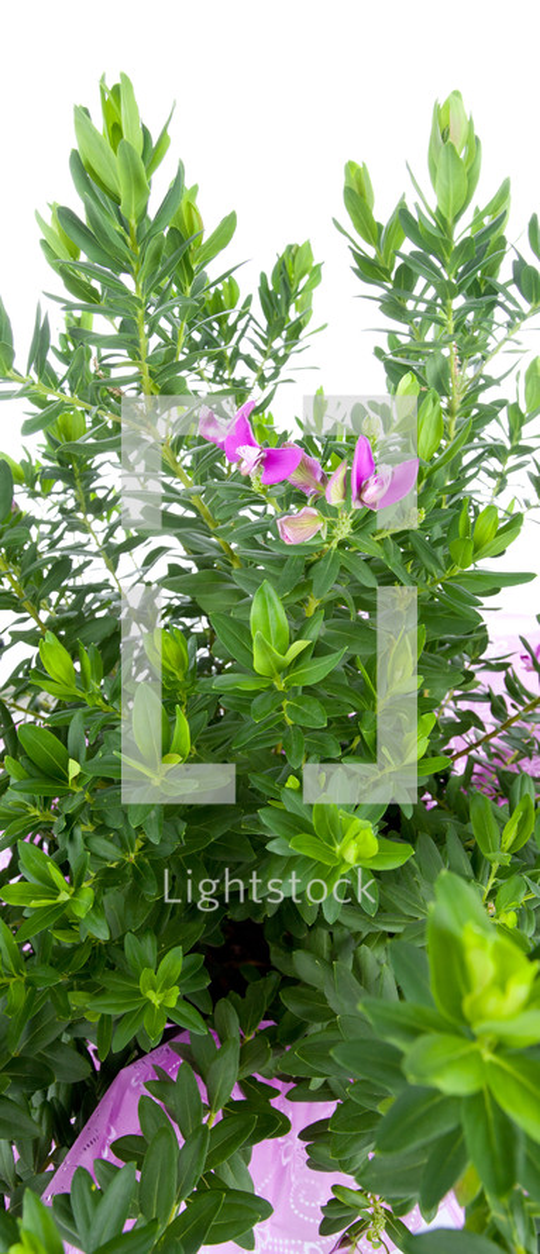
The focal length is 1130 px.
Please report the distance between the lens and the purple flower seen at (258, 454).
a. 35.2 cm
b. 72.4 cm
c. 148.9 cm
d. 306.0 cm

a. 35.2 cm

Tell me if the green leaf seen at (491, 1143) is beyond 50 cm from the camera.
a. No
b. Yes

a. No

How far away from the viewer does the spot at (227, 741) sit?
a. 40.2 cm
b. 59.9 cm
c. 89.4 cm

a. 40.2 cm

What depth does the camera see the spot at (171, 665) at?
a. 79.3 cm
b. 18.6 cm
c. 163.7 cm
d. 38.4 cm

d. 38.4 cm

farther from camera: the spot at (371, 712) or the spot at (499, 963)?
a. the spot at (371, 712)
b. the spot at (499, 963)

a. the spot at (371, 712)

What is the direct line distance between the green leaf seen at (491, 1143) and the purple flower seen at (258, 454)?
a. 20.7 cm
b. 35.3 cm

a. 20.7 cm

